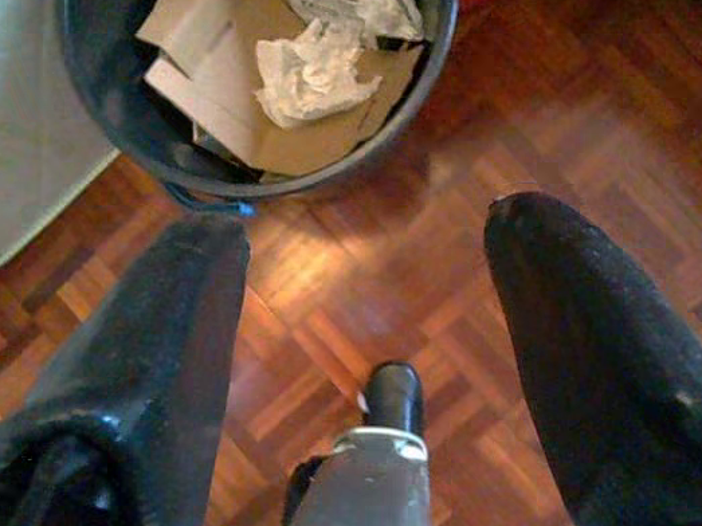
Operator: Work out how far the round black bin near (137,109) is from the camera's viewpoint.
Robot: 49.3 centimetres
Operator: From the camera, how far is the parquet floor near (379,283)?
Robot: 65.9 centimetres
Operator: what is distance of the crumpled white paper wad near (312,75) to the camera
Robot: 51.2 centimetres
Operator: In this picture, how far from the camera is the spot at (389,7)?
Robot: 47.9 centimetres
